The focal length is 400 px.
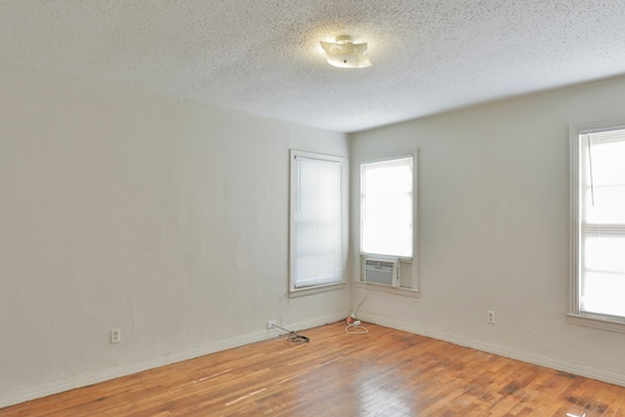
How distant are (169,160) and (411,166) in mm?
2701

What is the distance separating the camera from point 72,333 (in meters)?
3.22

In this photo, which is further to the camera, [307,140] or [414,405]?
[307,140]

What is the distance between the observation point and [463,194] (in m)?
4.26

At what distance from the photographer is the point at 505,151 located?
3924mm

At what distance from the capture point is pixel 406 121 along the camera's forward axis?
475 cm

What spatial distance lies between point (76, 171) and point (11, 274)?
0.87 meters

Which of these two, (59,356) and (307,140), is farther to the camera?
(307,140)

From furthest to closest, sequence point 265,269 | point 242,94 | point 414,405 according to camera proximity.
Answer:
1. point 265,269
2. point 242,94
3. point 414,405

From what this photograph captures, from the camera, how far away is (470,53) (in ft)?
8.97

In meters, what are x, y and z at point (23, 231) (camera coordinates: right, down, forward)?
(-2.13, 0.17, 3.00)

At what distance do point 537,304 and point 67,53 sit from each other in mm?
4321

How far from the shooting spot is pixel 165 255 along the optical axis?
3745 mm

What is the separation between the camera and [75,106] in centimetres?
323

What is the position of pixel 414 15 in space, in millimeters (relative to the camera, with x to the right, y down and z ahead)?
(575, -1083, 2227)

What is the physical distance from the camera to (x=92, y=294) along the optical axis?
3316 mm

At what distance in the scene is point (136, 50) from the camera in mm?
2724

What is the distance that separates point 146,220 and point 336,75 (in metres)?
2.09

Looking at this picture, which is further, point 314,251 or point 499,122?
point 314,251

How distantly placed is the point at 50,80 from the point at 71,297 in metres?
1.70

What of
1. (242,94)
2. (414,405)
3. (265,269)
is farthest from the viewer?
(265,269)

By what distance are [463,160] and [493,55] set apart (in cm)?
162

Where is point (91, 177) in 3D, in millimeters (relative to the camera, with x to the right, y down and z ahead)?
(-1809, -253, 3318)
